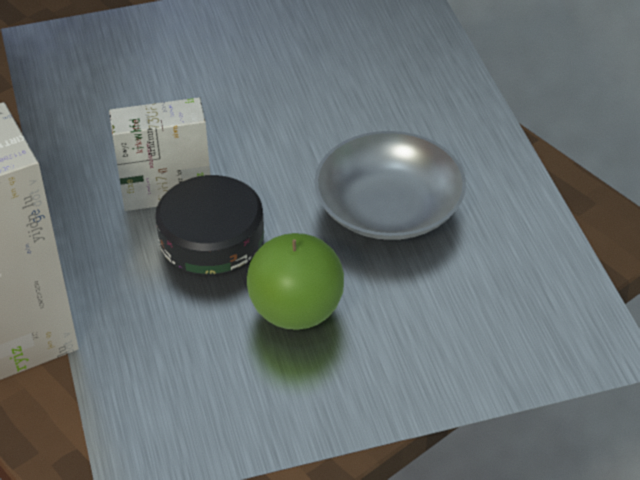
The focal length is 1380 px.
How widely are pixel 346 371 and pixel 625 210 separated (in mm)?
285

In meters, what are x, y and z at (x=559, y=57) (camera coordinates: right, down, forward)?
(0.388, -0.296, 2.241)

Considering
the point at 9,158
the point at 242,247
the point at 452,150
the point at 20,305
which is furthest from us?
the point at 452,150

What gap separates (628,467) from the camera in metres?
1.689

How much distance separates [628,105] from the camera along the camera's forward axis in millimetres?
2157

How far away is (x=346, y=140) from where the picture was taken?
115.6cm

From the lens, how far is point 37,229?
0.938 m

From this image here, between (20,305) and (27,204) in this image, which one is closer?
(27,204)

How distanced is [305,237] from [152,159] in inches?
6.21

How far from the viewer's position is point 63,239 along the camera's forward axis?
44.02 inches

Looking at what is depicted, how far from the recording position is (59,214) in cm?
113.8

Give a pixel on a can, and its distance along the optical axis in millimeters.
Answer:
(210, 224), 1079 millimeters

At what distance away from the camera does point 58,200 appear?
1150mm

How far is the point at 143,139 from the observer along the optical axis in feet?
3.568

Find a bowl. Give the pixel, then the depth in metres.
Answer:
(390,184), 1.152 metres

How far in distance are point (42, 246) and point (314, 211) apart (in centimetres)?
26.5

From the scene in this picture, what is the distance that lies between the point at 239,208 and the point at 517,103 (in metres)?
1.150

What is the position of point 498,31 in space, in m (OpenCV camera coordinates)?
(0.295, -0.345, 2.290)

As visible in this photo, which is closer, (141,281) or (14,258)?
(14,258)
